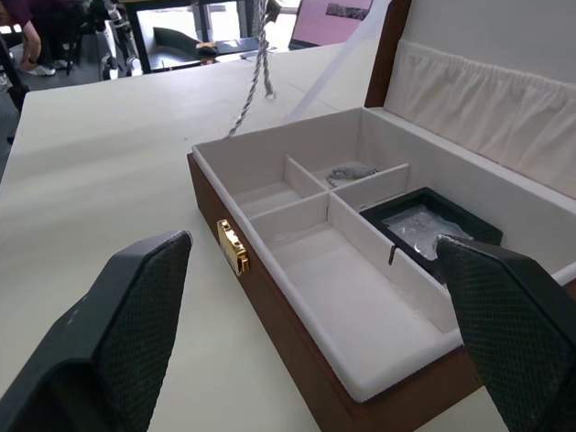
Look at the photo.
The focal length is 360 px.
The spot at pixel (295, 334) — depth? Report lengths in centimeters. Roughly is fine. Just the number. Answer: 16
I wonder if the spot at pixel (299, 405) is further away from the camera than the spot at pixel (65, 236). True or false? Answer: False.
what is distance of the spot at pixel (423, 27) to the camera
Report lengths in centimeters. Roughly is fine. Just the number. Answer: 29
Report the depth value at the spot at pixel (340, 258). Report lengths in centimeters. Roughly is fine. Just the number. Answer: 24
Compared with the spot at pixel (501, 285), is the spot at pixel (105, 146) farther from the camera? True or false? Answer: True.
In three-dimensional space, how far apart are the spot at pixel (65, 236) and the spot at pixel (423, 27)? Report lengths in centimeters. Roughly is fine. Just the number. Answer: 34
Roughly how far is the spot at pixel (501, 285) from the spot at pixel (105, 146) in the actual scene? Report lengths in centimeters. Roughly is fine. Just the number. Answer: 43
